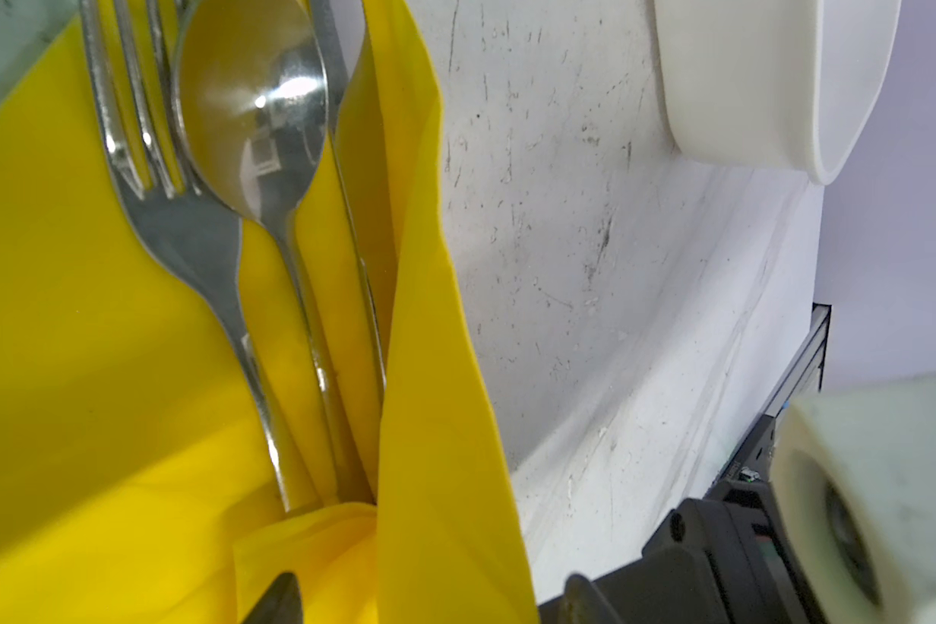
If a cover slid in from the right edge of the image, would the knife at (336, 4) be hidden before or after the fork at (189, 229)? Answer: before
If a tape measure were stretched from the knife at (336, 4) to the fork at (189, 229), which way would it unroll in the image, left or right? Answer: left
